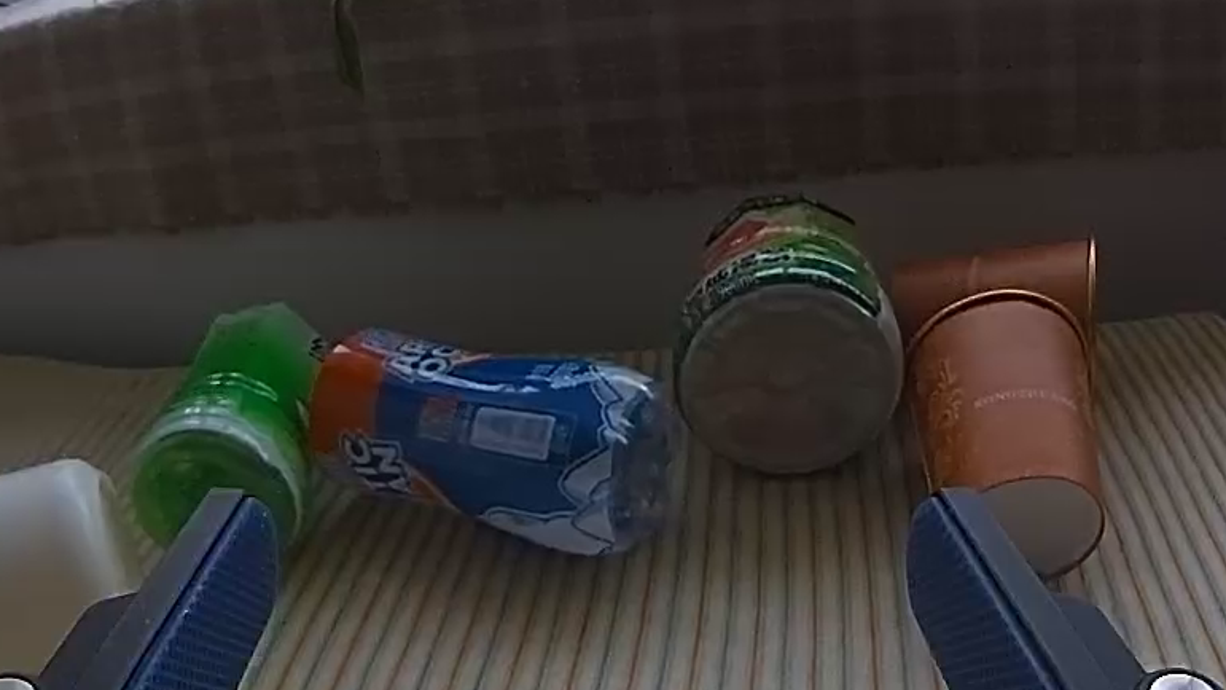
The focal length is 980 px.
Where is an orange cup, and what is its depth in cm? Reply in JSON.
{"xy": [1011, 407], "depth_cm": 28.1}
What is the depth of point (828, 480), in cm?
34.9
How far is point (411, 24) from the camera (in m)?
0.45
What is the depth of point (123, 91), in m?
0.48
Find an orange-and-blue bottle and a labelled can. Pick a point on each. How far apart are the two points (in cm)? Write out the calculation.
Orange-and-blue bottle: at (494, 439), depth ≈ 31.0 cm
Labelled can: at (788, 351), depth ≈ 33.3 cm
Gap in the image plane ≈ 10.2 cm
Depth gap = 33.3 - 31.0 = 2.3 cm
Total distance = √(gap in the image plane² + depth gap²) = √(10.2² + 2.3²) = 10.5 cm
